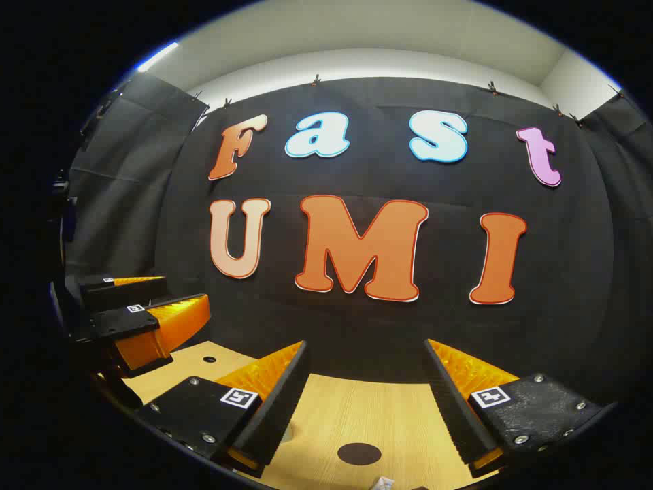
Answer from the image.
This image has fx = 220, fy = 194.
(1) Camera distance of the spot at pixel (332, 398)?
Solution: Estimated at 51.0 cm.
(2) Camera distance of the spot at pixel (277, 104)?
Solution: Estimated at 68.2 cm.
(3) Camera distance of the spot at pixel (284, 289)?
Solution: Estimated at 62.7 cm.
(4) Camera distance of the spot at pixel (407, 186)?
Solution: Estimated at 50.7 cm.
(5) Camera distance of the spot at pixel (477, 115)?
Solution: Estimated at 43.7 cm.
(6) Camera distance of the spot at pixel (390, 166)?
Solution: Estimated at 52.4 cm.
